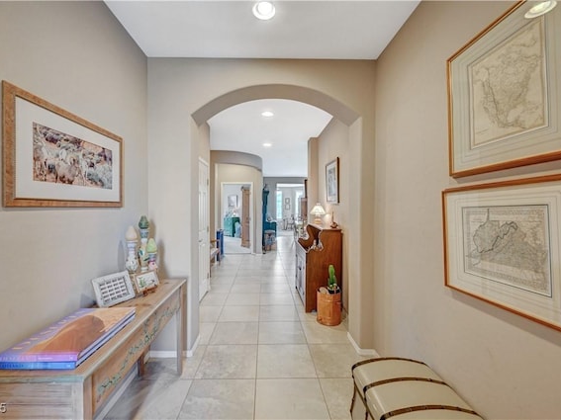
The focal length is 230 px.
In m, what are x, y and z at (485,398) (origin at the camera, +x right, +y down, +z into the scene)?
(0.96, 0.89, 1.16)

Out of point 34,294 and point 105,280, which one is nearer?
point 34,294

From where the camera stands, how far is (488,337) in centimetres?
116

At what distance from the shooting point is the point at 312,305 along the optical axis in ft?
10.9

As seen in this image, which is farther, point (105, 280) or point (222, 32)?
point (222, 32)

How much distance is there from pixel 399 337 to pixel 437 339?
0.48m

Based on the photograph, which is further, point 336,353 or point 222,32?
point 336,353

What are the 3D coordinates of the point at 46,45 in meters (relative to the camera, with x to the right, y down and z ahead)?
(-1.22, -0.85, 1.14)

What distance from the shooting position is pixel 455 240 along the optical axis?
1.33 metres

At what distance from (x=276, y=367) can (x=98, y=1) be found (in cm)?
314

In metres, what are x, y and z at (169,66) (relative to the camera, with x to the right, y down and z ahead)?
(-1.06, -1.36, 2.17)

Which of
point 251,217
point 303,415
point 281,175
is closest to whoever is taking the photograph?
point 303,415

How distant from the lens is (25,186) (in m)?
1.02

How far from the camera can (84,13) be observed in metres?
1.40

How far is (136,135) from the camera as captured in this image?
1.98m

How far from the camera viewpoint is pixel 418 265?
1.69 m

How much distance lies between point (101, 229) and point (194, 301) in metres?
1.13

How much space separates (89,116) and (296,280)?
12.6 ft

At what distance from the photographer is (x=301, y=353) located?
7.72 ft

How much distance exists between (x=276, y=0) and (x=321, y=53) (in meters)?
0.71

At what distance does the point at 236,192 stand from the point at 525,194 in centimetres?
1053

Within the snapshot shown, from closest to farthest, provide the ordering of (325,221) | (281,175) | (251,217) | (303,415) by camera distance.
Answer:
1. (303,415)
2. (325,221)
3. (251,217)
4. (281,175)

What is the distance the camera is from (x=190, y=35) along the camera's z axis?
6.11ft
